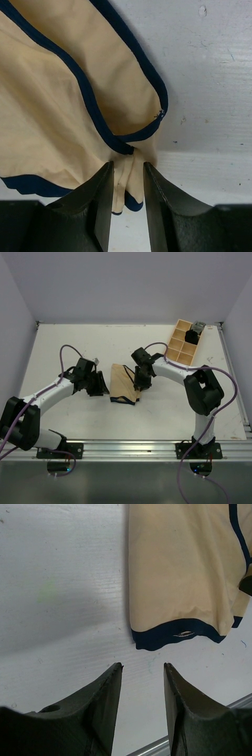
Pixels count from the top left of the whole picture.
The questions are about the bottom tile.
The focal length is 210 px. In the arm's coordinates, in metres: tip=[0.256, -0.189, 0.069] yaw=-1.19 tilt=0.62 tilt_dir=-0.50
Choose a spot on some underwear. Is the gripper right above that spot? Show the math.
Underwear: at (177, 573)
Going straight down, the gripper lands at: (114, 632)
Error right in the picture ≈ 0.063 m
Error up in the picture ≈ 0.052 m
Picture right, in the arm's axes = (cos(yaw), sin(yaw)) = (cos(-1.19), sin(-1.19)) = (0.372, -0.928)
Picture up, in the arm's axes = (-sin(yaw), cos(yaw)) = (0.928, 0.372)
Move = error right × picture right + error up × picture up = 0.063 × (0.372, -0.928) + 0.052 × (0.928, 0.372) = (0.072, -0.039) m
Goal = tip + move = (0.256, -0.189) + (0.072, -0.039) = (0.328, -0.228) m
Length of the move = √(0.072² + (-0.039)²) = 0.082 m
Lined up (within 0.02 m)? 0.082 ≥ 0.02, so no
